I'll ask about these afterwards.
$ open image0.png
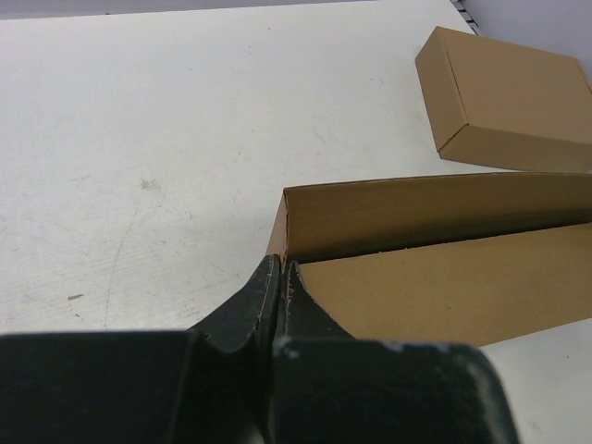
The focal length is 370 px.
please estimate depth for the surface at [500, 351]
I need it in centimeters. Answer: ~40.1 centimeters.
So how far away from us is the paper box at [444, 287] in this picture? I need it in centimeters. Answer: ~19.6 centimeters.
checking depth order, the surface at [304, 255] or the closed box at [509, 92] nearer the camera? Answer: The surface at [304, 255].
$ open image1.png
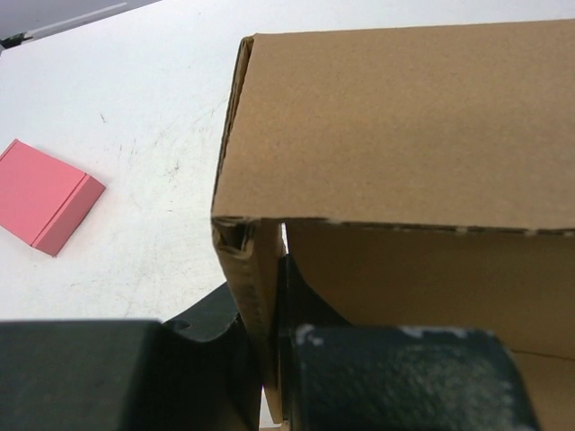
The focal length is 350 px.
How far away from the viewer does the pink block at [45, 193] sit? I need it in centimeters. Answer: ~33.4 centimeters.
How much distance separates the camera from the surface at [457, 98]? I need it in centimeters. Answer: ~7.2 centimeters.
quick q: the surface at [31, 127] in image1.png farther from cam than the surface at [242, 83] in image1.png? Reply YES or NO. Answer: YES.
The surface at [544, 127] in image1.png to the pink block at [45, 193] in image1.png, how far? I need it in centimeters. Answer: ~38.6 centimeters.
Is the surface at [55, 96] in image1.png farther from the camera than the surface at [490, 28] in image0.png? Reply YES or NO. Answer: NO.
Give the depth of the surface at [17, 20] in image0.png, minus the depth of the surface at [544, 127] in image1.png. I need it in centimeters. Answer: 35.7 centimeters.
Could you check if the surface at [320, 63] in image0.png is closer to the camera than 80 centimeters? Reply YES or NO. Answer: YES.
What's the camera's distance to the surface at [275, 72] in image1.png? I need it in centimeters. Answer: ~8.0 centimeters.
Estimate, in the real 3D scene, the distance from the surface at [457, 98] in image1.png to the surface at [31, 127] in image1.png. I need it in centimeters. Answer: ~49.7 centimeters.
